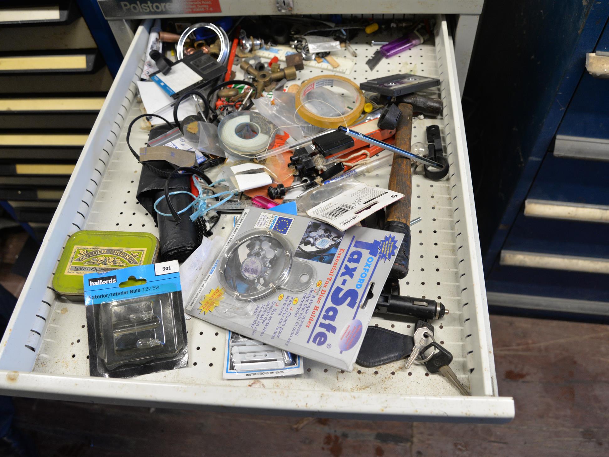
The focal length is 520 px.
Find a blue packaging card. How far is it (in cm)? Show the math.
Location: (132, 282)
Edge pixels: (84, 290), (179, 274)
Apparent size = sqrt((179 - 84)^2 + (290 - 274)^2) = 96 px
True size: about 10.3 cm
Distance = focal length * true size / apparent size = 520 * 10.3 / 96 = 55.8 cm
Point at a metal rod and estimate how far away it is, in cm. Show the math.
Location: (390, 148)
Edge pixels: (338, 128), (442, 168)
Apparent size = sqrt((442 - 338)^2 + (168 - 128)^2) = 111 px
True size: about 13.7 cm
Distance = focal length * true size / apparent size = 520 * 13.7 / 111 = 64.2 cm
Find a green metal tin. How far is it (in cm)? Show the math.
Location: (100, 257)
Edge pixels: (53, 277), (155, 236)
Apparent size = sqrt((155 - 53)^2 + (277 - 236)^2) = 110 px
True size: about 12.2 cm
Distance = focal length * true size / apparent size = 520 * 12.2 / 110 = 57.7 cm
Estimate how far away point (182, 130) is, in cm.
69.6
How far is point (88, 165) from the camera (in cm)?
64.2
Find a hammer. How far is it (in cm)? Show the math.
Location: (401, 187)
Edge pixels: (399, 277), (403, 103)
Apparent size = sqrt((403 - 399)^2 + (277 - 103)^2) = 174 px
True size: about 20.1 cm
Distance = focal length * true size / apparent size = 520 * 20.1 / 174 = 60.1 cm
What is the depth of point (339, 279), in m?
0.544
